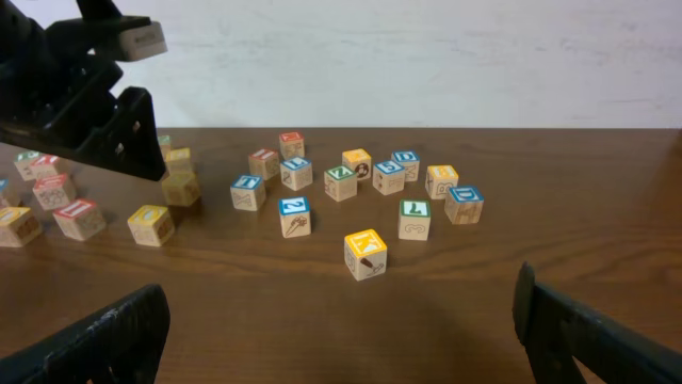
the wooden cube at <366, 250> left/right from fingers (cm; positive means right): +2.3
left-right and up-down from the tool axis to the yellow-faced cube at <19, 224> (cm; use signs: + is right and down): -33.0, +10.7
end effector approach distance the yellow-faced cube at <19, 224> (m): 0.232
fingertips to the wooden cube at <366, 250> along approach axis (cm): 18.3
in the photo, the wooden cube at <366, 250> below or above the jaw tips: above
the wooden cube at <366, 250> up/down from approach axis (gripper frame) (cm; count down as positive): +10.2
